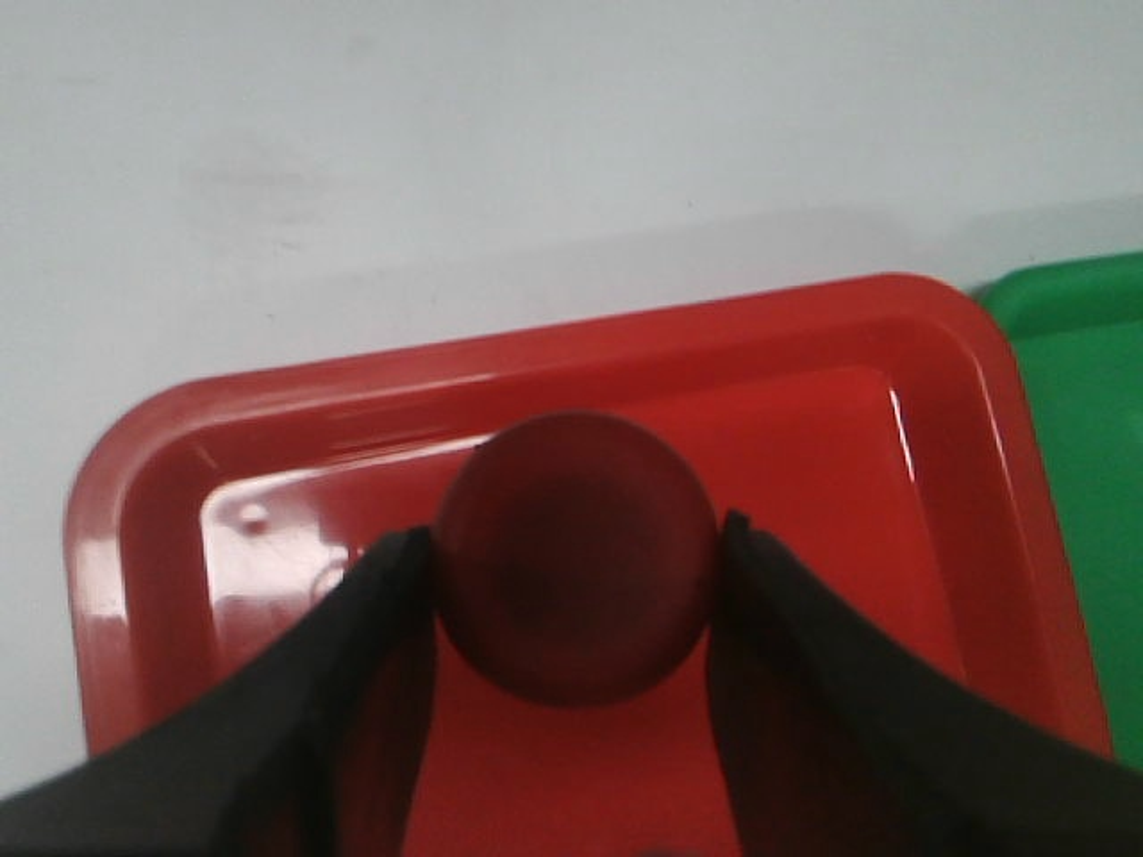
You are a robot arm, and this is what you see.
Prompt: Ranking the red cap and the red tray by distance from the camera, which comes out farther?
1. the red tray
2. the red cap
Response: 1

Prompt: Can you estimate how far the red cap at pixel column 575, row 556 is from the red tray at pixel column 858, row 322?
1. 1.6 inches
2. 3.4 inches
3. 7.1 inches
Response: 3

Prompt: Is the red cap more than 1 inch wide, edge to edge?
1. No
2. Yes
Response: 2

